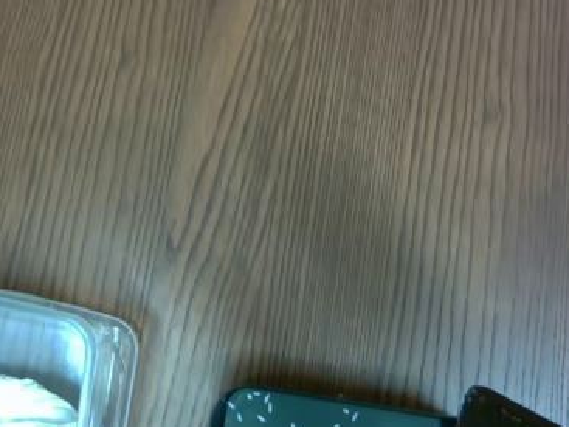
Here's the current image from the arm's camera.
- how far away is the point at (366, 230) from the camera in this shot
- 0.382 meters
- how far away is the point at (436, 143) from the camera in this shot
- 0.398 meters
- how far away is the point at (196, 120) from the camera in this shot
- 0.383 meters
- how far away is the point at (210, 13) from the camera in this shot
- 0.399 meters
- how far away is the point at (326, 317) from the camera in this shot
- 0.369 meters
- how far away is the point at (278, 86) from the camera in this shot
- 0.394 meters
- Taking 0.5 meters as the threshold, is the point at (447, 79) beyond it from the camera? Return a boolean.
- False
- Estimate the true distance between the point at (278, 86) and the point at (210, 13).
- 0.081 meters
